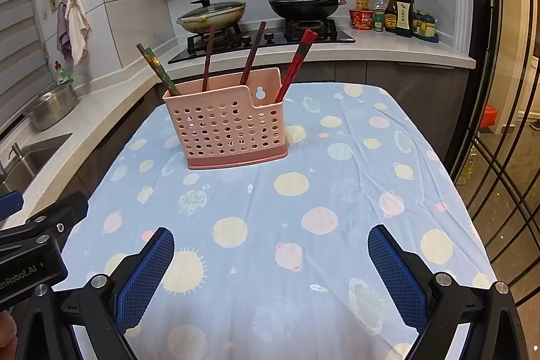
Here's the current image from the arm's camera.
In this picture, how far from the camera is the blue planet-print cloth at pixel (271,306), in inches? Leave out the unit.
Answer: 9.1
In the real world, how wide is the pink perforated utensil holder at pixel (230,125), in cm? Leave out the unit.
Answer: 17.7
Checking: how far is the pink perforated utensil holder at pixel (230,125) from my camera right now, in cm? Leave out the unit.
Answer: 36.9
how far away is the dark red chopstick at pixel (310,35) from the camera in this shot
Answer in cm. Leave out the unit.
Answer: 29.7
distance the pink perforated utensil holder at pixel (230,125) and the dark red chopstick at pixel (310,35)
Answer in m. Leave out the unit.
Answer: 0.180
